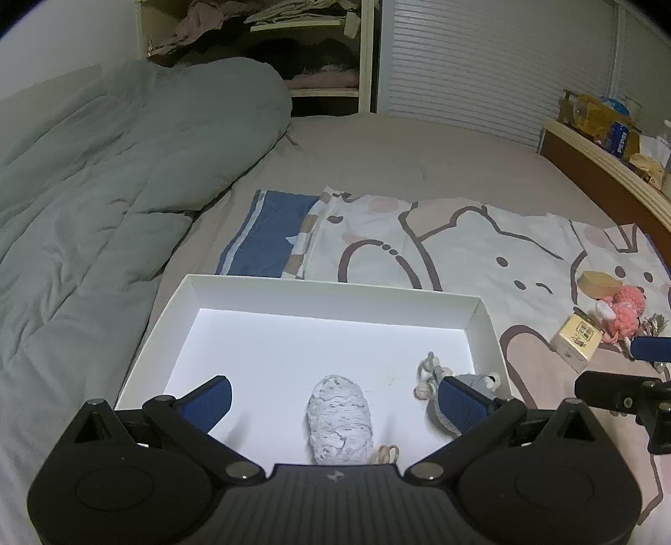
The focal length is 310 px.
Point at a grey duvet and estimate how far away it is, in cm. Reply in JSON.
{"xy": [103, 186], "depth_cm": 32.6}
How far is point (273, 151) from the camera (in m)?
0.710
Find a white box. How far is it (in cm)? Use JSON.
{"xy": [276, 336], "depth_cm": 31.8}
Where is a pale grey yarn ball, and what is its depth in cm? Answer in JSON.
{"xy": [339, 415], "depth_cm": 21.8}
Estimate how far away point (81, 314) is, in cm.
25.6
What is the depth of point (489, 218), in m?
0.475
